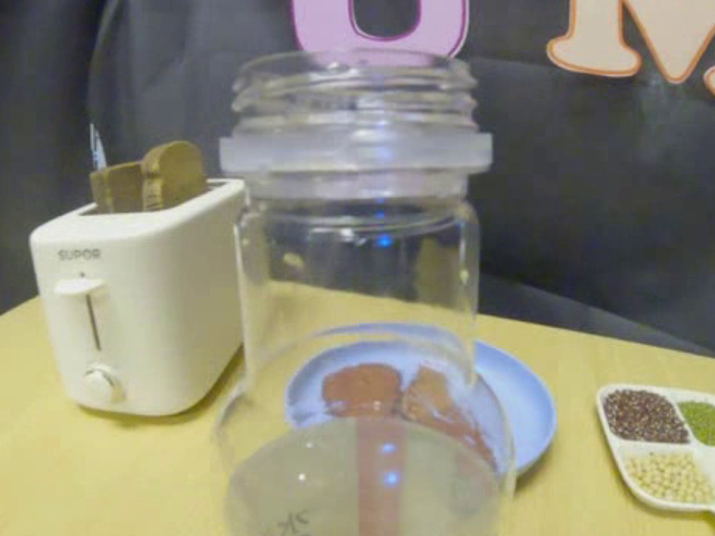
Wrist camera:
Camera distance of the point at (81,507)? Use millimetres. 264 mm.
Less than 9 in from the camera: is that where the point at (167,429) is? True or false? False.
